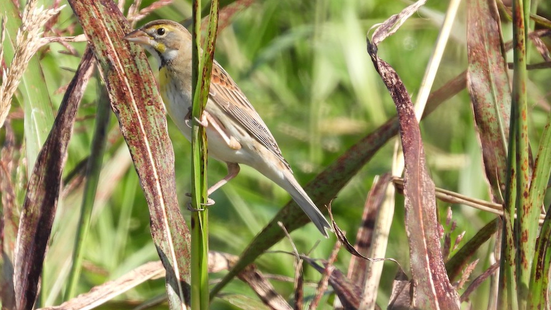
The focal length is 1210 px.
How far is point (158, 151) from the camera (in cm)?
39.5
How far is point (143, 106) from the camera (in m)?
0.40
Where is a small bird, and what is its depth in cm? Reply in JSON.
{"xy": [219, 114], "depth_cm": 61.9}
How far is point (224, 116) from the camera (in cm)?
61.6
